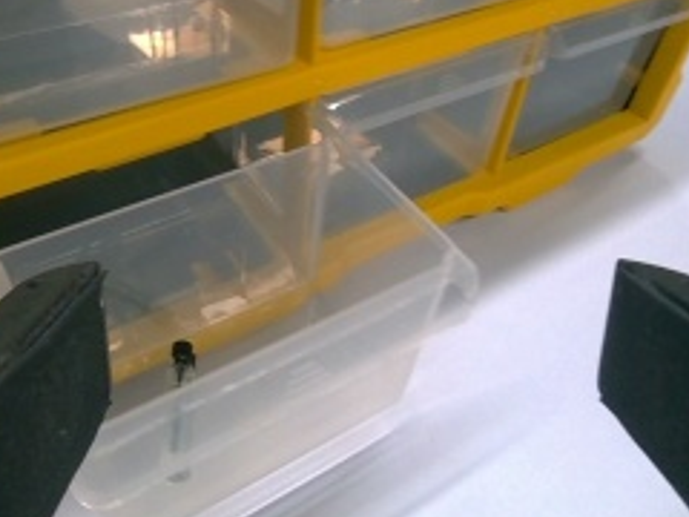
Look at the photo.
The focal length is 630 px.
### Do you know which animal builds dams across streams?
The beaver.

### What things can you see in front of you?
I can see a yellow storage cabinet with clear plastic drawers, one pulled open, and a small dark screw-like item.

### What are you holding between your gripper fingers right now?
Nothing, they're apart.

### As seen in the photo, which lies farther from the camera: pixel (139, 225) or pixel (630, 363)? Answer in a sentence.
Of pixel (139, 225) and pixel (630, 363), the one farther from the camera is pixel (139, 225).

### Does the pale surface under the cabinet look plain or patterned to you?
It looks plain.

### Guess how far pixel (314, 300) is from the lens. I need it in metres. Answer in a sentence.
Seen from the camera, pixel (314, 300) lies at a depth of 0.28 meters.

